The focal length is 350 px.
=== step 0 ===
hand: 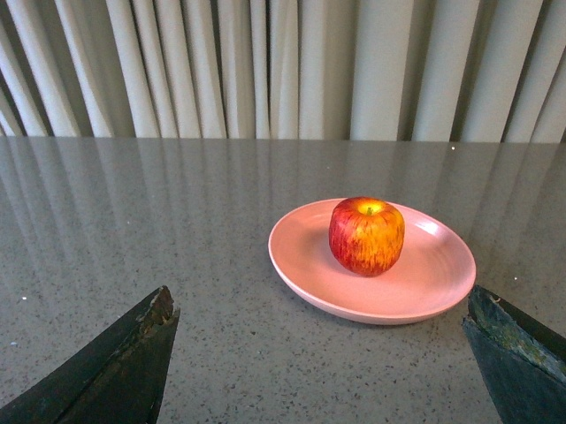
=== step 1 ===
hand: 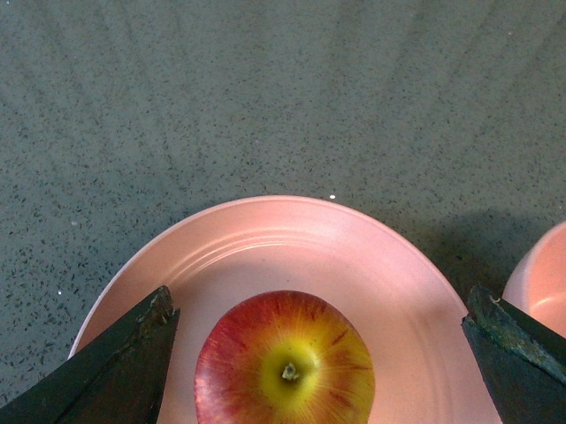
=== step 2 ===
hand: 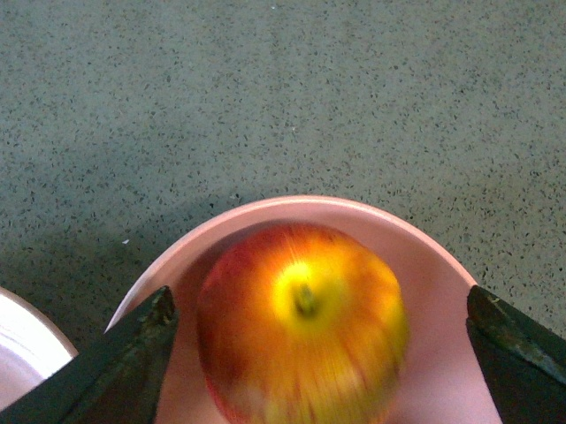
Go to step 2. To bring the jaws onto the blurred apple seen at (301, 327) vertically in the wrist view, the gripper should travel 5 millimeters down.
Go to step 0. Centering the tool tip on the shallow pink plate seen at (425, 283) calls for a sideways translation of 125 millimeters right.
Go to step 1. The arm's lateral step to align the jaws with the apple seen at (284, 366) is 8 millimeters left.
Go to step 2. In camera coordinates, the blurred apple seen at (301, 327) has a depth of 96 millimeters.
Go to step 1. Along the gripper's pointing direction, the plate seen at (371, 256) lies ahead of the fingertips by 89 millimeters.
